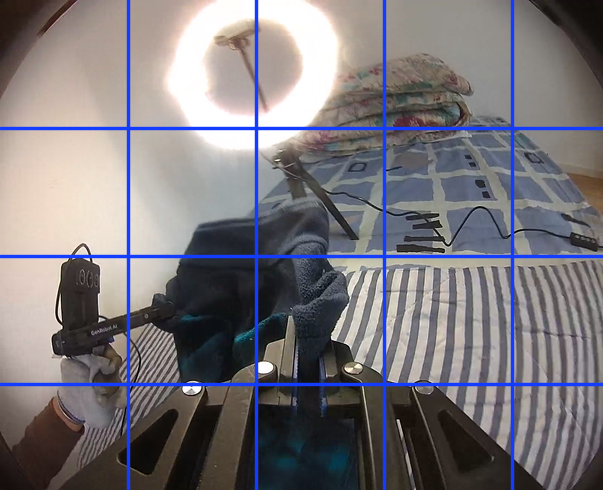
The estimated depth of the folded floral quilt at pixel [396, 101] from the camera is 591 millimetres.
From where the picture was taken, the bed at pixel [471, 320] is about 201 millimetres away.
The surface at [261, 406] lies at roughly 66 millimetres from the camera.
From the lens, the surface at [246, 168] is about 776 millimetres away.
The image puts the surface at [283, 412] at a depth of 66 millimetres.
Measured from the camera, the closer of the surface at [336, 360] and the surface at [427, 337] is the surface at [336, 360].
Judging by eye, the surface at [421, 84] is 487 millimetres from the camera.
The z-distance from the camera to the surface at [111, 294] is 432 millimetres.
